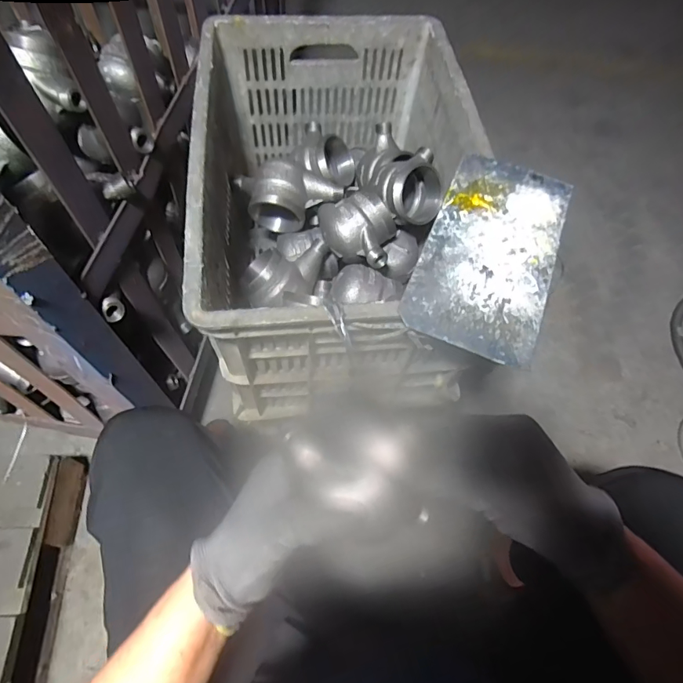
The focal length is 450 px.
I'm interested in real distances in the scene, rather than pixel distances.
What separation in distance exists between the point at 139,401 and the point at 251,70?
0.482m

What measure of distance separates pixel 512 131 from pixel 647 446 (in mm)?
927

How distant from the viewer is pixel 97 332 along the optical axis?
0.469 metres

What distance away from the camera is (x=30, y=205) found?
438 millimetres

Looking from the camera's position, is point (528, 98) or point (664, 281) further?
point (528, 98)

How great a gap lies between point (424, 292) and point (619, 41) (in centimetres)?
157.9

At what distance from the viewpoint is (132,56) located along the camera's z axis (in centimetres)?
46.7

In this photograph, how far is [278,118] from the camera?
70.0 cm

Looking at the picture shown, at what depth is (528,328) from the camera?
1.267 ft

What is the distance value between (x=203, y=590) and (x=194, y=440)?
0.194 m

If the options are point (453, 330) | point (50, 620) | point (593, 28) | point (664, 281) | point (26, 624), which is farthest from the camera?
point (593, 28)

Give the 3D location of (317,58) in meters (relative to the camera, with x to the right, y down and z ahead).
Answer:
(-0.034, -0.396, 0.625)

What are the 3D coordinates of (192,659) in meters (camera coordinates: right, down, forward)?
(-0.090, 0.193, 0.273)

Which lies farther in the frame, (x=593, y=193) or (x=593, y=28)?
(x=593, y=28)

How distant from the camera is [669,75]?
135.2 cm

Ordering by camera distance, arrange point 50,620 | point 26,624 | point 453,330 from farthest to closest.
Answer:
1. point 50,620
2. point 26,624
3. point 453,330

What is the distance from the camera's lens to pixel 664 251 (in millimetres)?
1101

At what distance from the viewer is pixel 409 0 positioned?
154.2 cm

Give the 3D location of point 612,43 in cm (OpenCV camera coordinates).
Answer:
(86.1, -94.8, 142.3)

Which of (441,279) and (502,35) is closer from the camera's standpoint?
(441,279)

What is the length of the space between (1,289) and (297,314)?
0.759 ft

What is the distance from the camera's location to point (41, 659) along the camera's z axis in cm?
66.6

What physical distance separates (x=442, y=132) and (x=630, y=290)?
72.7 cm
